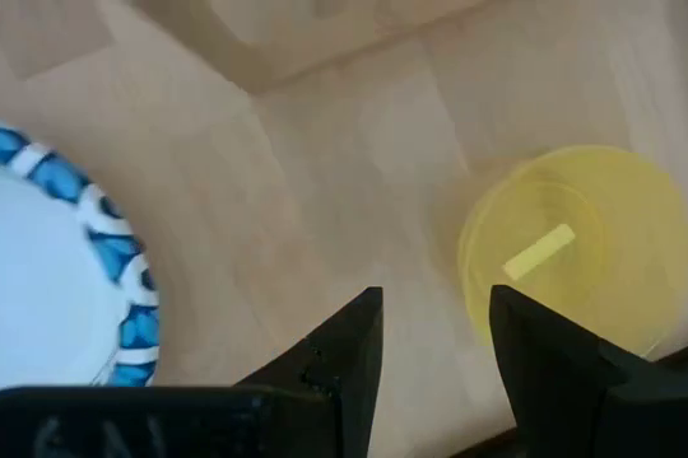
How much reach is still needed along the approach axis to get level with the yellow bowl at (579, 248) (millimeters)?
117 mm

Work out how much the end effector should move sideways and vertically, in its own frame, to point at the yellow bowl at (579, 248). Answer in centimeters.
9.2 cm right, then 3.4 cm down

